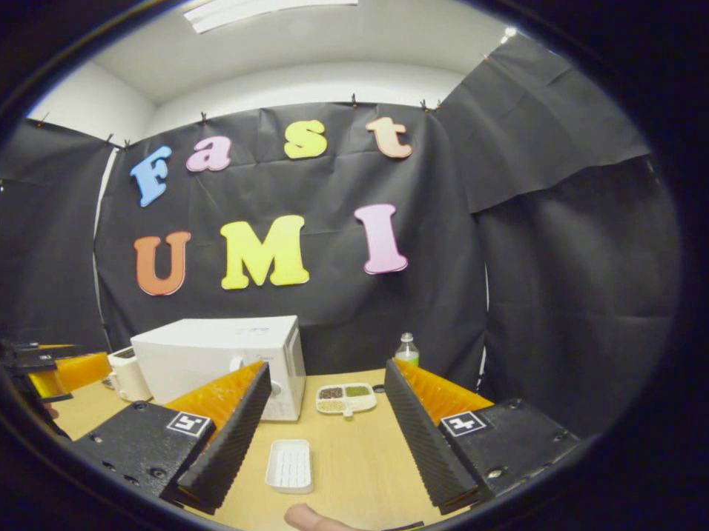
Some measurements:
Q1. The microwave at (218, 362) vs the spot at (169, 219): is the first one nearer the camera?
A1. Yep.

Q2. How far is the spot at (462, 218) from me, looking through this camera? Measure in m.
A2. 0.948

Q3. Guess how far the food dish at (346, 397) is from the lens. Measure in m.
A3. 0.564

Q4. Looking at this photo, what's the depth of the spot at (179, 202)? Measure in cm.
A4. 80.7

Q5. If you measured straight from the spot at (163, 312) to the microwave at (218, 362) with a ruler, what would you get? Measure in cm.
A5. 64.5

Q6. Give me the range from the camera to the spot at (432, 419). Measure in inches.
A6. 3.0

